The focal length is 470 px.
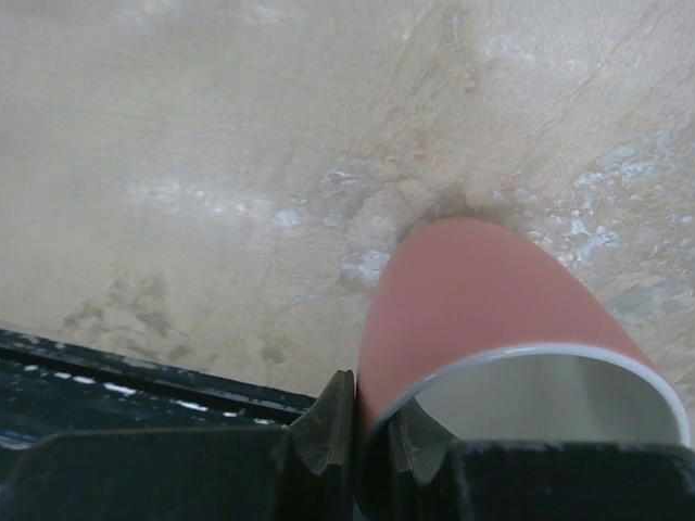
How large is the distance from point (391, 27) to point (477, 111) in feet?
0.158

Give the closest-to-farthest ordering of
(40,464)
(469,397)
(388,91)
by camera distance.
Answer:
1. (40,464)
2. (469,397)
3. (388,91)

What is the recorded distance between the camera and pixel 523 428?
0.157m

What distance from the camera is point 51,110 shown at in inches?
9.06

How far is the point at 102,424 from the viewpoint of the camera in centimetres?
30.4

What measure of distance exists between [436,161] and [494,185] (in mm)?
28

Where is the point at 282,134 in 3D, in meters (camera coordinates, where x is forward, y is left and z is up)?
(0.213, 0.028, 0.056)

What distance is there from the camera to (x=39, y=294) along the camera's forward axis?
0.277 meters

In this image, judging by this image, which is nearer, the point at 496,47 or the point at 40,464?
the point at 40,464

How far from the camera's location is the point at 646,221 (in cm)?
19.7

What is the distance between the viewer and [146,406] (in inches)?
11.51

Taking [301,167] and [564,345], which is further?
[301,167]

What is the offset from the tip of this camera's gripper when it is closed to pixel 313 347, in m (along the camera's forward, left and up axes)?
(0.111, 0.026, -0.010)

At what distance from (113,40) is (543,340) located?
0.215 meters

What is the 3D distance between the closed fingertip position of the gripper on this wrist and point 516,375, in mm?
60

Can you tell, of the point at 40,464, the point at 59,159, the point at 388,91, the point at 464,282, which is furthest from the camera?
the point at 59,159

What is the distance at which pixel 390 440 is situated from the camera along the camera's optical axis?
9.2cm

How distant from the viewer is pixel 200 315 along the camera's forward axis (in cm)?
26.2

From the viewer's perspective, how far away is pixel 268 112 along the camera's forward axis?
21.1cm

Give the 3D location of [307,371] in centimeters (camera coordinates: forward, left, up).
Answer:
(26.4, 2.2, -6.2)

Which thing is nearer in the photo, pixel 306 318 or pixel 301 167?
pixel 301 167

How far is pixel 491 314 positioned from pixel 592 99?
0.125m

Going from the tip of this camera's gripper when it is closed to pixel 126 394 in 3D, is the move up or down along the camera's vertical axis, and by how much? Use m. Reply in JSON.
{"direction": "down", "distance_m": 0.044}

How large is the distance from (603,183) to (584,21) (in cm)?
6.5

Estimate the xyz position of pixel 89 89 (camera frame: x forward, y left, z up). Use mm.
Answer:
(223, 117, 78)

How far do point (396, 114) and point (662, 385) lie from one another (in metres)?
0.145

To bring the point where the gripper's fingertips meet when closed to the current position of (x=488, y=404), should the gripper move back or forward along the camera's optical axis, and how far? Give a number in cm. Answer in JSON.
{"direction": "forward", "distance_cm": 1.9}
